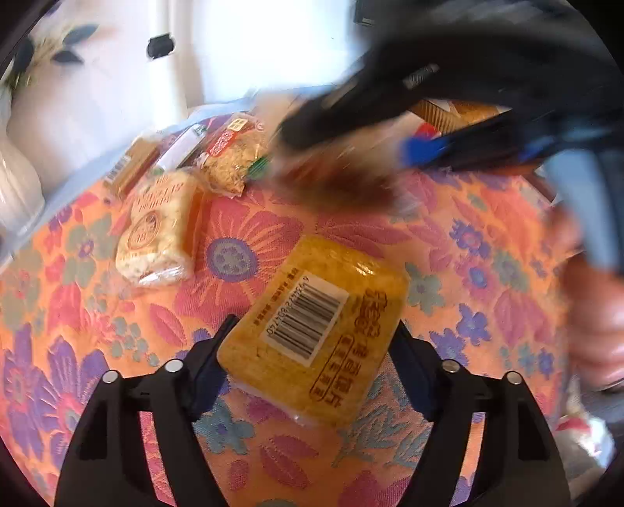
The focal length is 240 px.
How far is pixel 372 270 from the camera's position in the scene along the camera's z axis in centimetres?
10.1

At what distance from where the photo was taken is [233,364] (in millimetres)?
77

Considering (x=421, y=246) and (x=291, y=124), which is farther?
(x=421, y=246)

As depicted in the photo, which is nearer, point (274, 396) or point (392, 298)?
point (274, 396)

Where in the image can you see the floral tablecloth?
[78,312]

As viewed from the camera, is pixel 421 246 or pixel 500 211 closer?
pixel 421 246

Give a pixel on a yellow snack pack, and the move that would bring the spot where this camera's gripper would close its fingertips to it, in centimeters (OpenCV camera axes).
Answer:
(316, 332), offset (0.1, -0.7, -4.5)

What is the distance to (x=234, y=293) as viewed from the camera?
13.0 centimetres

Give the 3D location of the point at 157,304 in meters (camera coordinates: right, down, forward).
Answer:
(-0.093, 0.029, 0.120)

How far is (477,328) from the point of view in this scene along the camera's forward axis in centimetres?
12.6

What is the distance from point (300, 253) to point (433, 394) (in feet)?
0.250

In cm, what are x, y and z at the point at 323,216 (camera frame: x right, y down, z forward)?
(0.7, -2.7, 17.1)

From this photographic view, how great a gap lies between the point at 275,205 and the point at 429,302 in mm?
125

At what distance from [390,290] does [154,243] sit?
11.8cm

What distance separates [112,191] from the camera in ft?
0.515

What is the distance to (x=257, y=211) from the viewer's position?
168 millimetres

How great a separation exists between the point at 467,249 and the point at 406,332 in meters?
0.118

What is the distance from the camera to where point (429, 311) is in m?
0.133

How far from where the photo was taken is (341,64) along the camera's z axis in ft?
1.340
